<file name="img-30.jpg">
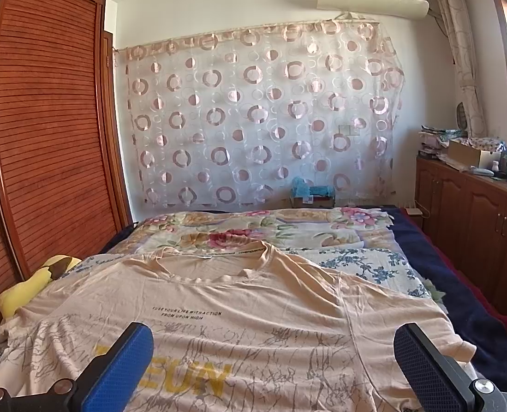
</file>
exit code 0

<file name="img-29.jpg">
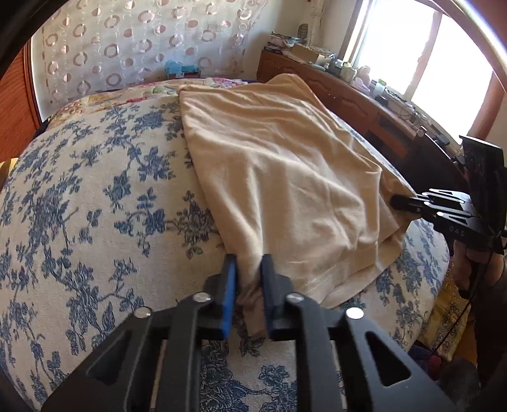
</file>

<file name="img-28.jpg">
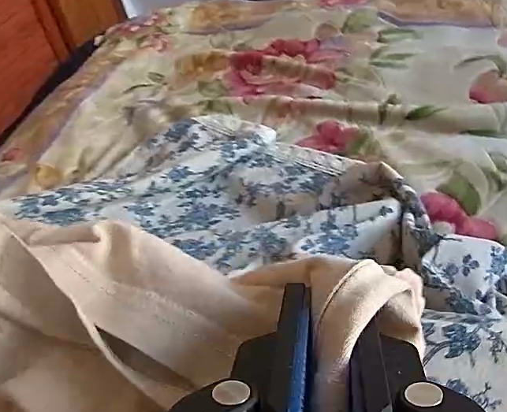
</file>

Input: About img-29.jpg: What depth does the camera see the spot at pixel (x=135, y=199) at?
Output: Somewhere near 0.15 m.
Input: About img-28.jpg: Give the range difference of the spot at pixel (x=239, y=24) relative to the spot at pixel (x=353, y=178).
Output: The spot at pixel (x=239, y=24) sits 0.55 m further back.
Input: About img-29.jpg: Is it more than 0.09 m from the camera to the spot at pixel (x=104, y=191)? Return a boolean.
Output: true
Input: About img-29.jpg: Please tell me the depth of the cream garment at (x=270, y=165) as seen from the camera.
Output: The cream garment at (x=270, y=165) sits about 0.16 m away.
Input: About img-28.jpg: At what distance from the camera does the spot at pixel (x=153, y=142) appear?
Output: 0.87 m or so.
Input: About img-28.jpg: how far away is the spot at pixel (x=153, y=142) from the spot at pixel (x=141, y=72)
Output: About 0.33 m, straight-line.
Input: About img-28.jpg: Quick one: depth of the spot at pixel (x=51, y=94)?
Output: The spot at pixel (x=51, y=94) sits about 1.10 m away.
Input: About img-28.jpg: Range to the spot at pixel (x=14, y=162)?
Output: It's 0.89 m away.
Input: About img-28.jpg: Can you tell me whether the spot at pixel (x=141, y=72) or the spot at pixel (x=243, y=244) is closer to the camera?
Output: The closer one is the spot at pixel (x=243, y=244).
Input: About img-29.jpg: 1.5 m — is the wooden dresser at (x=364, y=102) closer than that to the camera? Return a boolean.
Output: true
